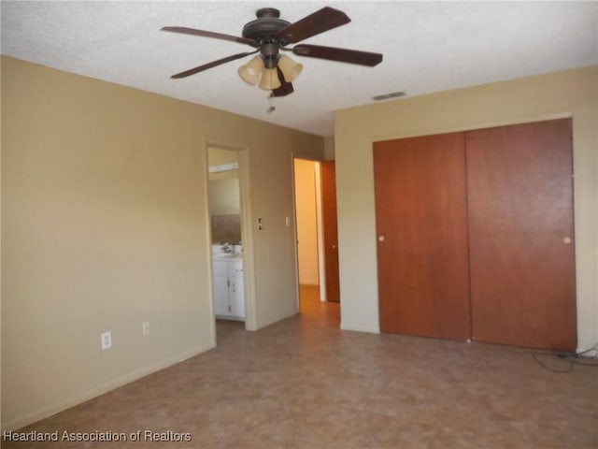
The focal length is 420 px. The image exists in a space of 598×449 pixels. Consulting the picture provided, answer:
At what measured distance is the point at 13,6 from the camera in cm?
200

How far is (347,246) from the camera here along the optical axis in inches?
176

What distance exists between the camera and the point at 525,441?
2277 mm

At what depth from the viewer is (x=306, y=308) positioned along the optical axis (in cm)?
562

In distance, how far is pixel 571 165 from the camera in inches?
137

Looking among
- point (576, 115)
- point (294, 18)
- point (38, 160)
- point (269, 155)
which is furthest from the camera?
point (269, 155)

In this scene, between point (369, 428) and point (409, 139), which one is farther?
point (409, 139)

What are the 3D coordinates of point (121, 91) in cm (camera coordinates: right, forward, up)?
(-138, 327, 104)

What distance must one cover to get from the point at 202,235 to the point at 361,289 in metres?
1.74

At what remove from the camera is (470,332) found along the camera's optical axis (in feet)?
12.9

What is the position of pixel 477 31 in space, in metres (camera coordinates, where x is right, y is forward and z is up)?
(1.09, 2.54, 1.17)

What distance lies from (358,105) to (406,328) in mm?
2322

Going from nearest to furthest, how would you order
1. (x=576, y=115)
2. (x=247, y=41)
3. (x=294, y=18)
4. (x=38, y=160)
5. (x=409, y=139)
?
1. (x=247, y=41)
2. (x=294, y=18)
3. (x=38, y=160)
4. (x=576, y=115)
5. (x=409, y=139)

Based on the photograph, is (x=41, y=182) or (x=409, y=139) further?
(x=409, y=139)

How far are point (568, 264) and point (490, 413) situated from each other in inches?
64.6

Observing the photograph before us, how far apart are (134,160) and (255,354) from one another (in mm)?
2002

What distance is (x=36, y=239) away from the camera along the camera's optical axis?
272 cm

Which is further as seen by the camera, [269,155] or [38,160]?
[269,155]

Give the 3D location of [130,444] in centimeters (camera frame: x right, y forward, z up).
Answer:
(-97, 241, -127)

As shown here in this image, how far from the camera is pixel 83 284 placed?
2977mm

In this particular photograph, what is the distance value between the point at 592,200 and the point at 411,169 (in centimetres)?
151

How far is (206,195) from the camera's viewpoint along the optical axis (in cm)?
400

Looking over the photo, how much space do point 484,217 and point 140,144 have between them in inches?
121
